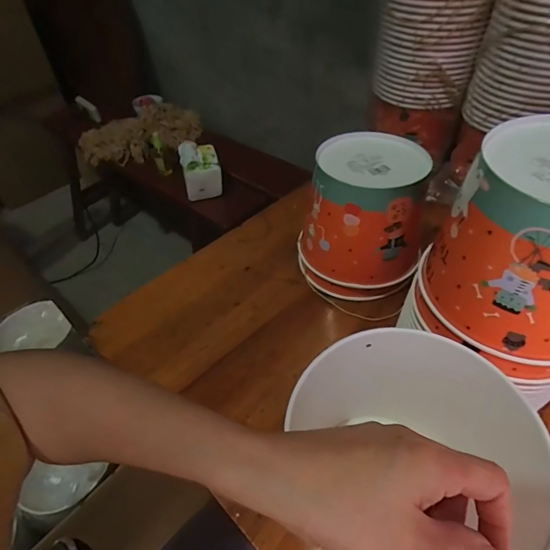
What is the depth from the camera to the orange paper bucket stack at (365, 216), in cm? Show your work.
Edges: (365, 131), (365, 300)
Actual span parallel to the image plane ≈ 21.7 cm
Span in the image = 300 - 131 = 169 px
Focal length ≈ 380 px
Depth = focal length · actual span / span in the image = 380 · 21.7 / 169 = 48.8 cm
